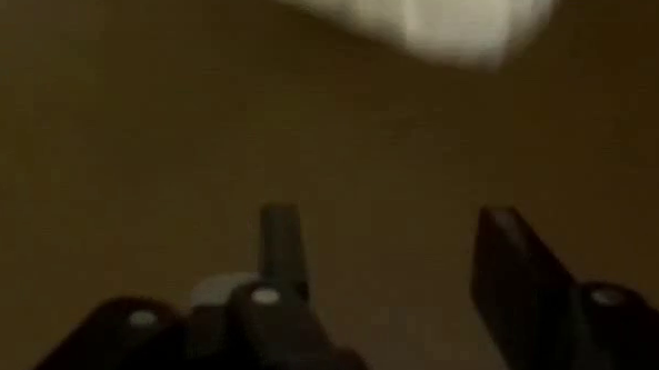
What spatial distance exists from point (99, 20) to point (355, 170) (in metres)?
0.420

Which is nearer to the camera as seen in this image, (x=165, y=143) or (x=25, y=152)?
(x=165, y=143)

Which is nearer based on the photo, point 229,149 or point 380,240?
point 380,240

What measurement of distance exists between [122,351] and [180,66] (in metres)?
0.728

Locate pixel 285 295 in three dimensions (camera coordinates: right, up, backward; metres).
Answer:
(-0.007, -0.017, -0.127)

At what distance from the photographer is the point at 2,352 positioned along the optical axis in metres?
0.730

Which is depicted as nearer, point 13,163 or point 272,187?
point 272,187

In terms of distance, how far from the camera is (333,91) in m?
0.709

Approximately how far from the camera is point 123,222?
2.430 ft

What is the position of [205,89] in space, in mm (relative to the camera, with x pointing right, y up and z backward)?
(-121, 93, -781)

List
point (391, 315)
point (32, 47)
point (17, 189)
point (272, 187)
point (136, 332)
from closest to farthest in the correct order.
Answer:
1. point (136, 332)
2. point (391, 315)
3. point (272, 187)
4. point (17, 189)
5. point (32, 47)

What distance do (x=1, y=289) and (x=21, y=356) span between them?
0.281 ft

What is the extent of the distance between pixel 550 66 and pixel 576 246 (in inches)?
5.83

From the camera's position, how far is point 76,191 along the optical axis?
0.791 meters

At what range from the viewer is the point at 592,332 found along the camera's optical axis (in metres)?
0.121

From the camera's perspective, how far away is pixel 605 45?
0.617 metres

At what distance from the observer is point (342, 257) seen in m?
0.626

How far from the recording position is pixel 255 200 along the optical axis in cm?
68.8

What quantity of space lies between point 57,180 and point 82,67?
0.478ft

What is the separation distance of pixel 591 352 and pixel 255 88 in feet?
2.157

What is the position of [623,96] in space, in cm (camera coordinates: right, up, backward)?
(20.2, 6.2, -59.2)

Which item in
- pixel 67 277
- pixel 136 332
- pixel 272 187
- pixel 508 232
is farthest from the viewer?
pixel 67 277

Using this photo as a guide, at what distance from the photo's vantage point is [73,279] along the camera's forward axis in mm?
735
